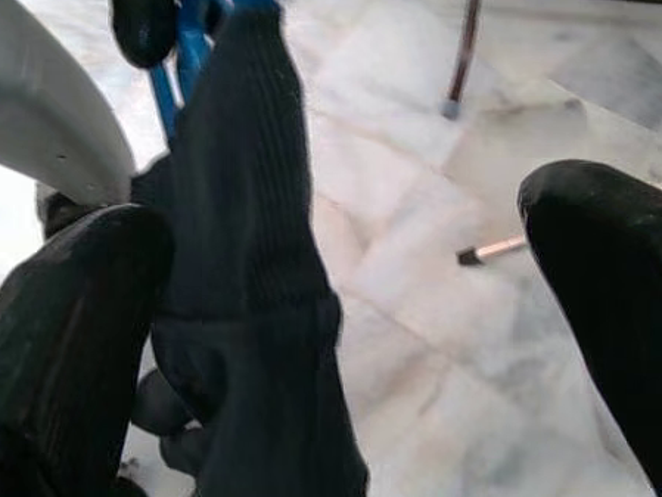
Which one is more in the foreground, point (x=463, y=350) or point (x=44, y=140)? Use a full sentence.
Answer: From the camera's viewpoint, the closer of point (x=463, y=350) and point (x=44, y=140) is point (x=44, y=140).
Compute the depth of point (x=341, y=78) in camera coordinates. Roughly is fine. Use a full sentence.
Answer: The depth of point (x=341, y=78) is 108 centimeters.
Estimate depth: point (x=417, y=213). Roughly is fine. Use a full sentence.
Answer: The distance between the lens and point (x=417, y=213) is 100 centimeters.
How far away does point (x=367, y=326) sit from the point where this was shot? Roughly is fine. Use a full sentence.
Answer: Seen from the camera, point (x=367, y=326) lies at a depth of 91 centimeters.
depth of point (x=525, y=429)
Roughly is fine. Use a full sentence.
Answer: The distance between the lens and point (x=525, y=429) is 89 centimeters.
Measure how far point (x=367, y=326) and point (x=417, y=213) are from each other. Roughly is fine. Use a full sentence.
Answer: The real-world distance between point (x=367, y=326) and point (x=417, y=213) is approximately 21 centimeters.
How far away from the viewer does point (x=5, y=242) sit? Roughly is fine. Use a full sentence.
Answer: Judging by eye, point (x=5, y=242) is 86 centimeters from the camera.
